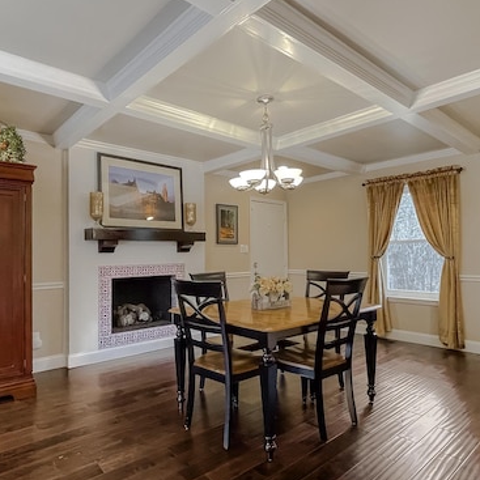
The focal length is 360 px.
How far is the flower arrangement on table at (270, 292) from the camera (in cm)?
277.3
